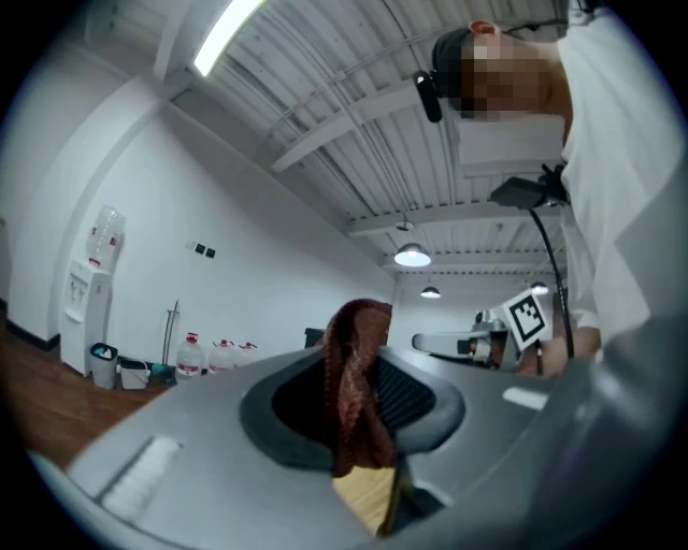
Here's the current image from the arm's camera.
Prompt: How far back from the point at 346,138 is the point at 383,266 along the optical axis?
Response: 2.49 meters

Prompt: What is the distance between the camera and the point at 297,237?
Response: 2.04 meters

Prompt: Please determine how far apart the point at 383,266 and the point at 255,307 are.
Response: 2.96 meters

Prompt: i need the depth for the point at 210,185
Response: 1.18 meters

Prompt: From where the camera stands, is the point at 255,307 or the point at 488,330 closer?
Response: the point at 488,330

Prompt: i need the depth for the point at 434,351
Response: 0.19 meters

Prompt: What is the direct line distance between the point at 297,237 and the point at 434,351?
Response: 2.06 meters

